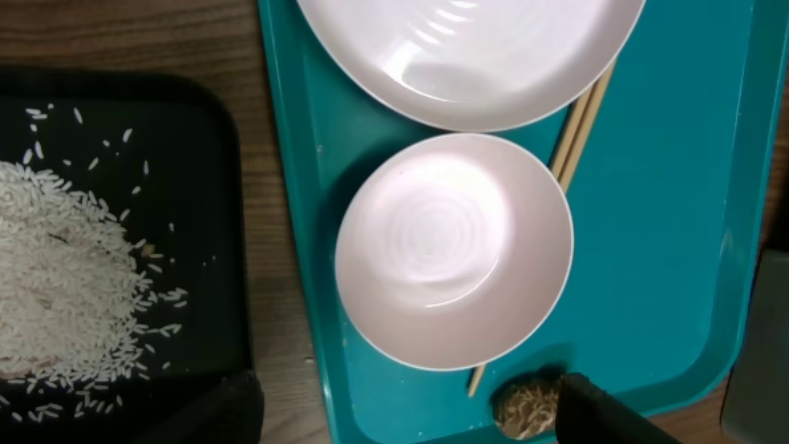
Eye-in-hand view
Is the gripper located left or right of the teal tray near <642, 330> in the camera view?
left
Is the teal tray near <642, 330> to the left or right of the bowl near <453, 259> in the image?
right
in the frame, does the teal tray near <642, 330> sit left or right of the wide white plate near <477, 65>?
right
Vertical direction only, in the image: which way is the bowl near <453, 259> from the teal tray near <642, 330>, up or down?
up
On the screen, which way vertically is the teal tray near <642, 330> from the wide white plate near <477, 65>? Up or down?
down
